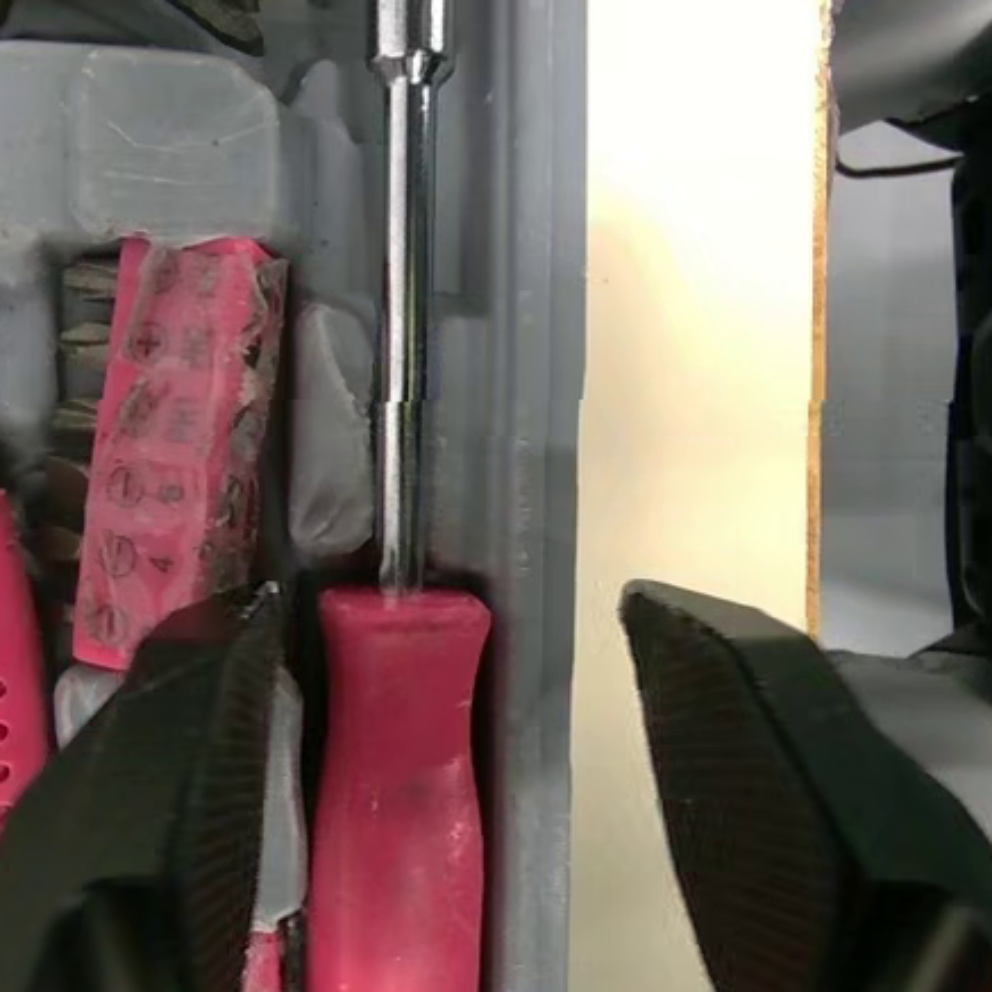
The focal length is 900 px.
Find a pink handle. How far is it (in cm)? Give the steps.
Location: (396, 918)
Edges: (313, 838), (479, 842)
Size in pixels = √((479 − 313)² + (842 − 838)²) = 166 px
True size ≈ 2.0 cm
Distance = focal length × true size ÷ size in pixels = 900 × 2.0 ÷ 166 = 10.8 cm
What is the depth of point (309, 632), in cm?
10.9
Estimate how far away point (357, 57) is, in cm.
10.7
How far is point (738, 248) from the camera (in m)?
0.128
